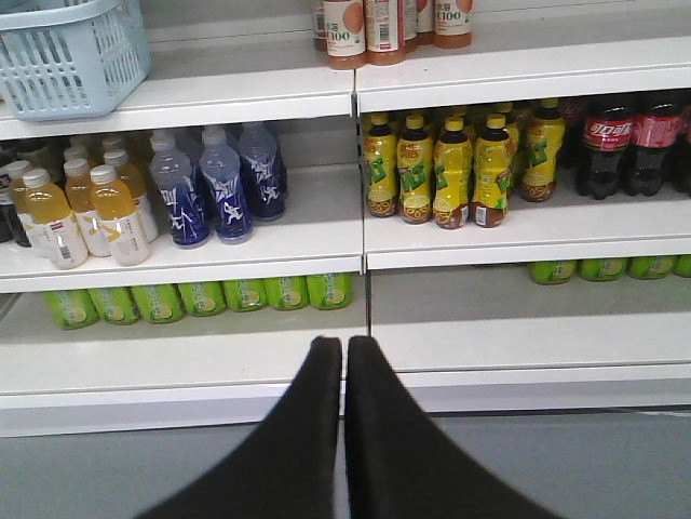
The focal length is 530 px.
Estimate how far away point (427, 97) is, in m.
0.802
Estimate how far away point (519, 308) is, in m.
1.190
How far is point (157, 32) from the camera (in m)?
0.983
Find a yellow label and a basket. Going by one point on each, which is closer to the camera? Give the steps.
Yellow label: at (492, 157), depth ≈ 92.1 cm
Basket: at (76, 56), depth ≈ 70.9 cm
Depths: 70.9 < 92.1
Closer to the camera: basket
